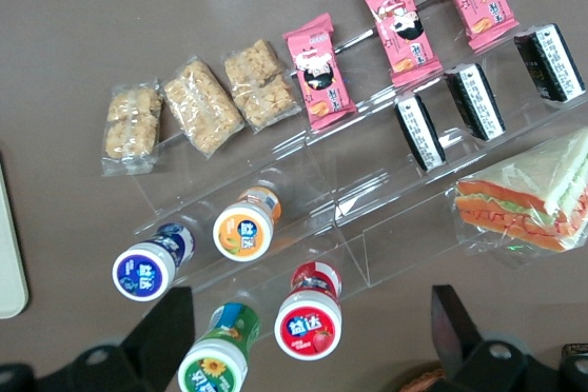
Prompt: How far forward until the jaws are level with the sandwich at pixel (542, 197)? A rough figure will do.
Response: Roughly 14 centimeters ahead of the tips.

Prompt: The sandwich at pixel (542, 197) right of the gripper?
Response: yep

